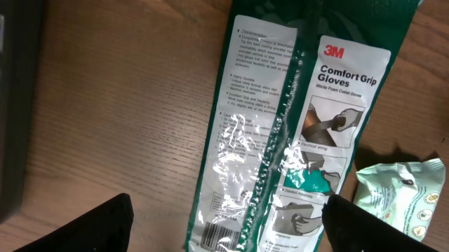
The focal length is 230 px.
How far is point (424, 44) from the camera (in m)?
0.185
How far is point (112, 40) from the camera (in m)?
0.195
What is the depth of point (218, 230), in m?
0.226
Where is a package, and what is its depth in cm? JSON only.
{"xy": [311, 49], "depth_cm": 17.7}
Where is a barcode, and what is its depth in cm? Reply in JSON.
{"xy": [219, 238], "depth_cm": 22.9}
